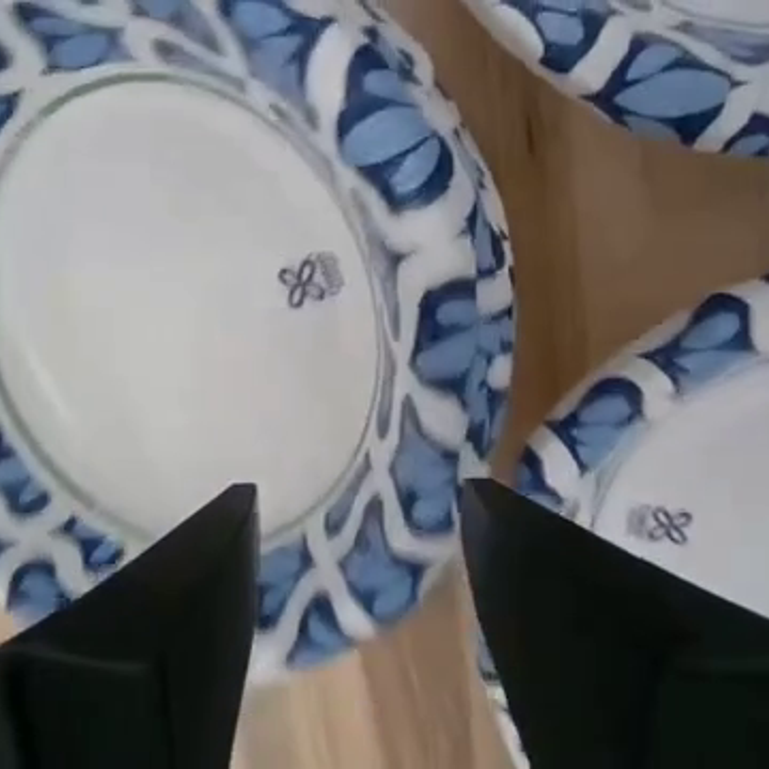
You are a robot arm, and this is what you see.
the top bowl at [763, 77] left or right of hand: right
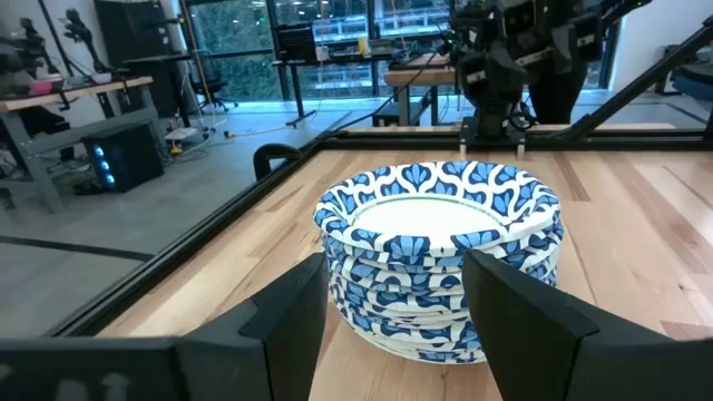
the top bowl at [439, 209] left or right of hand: right
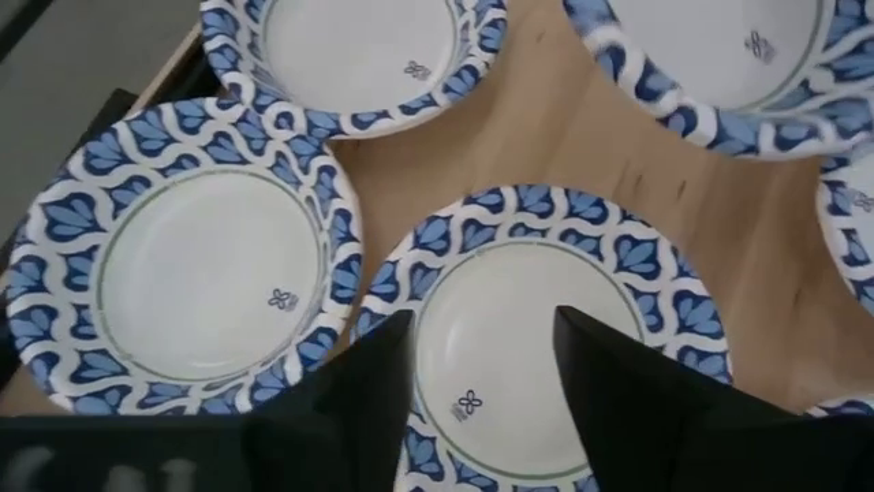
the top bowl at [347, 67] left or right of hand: left
